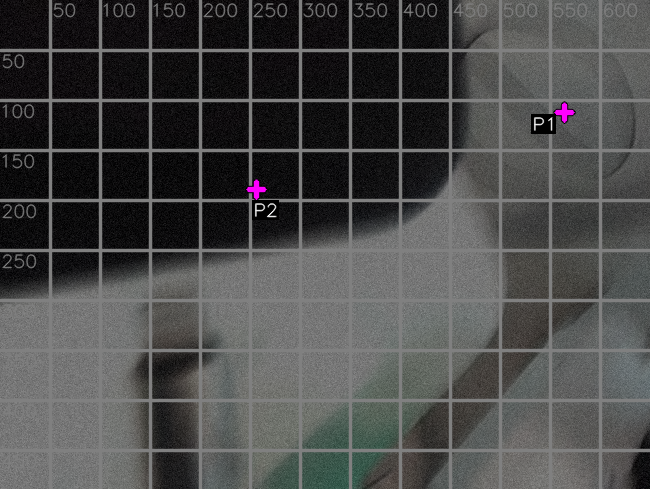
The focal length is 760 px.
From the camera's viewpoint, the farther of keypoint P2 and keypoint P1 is keypoint P1.
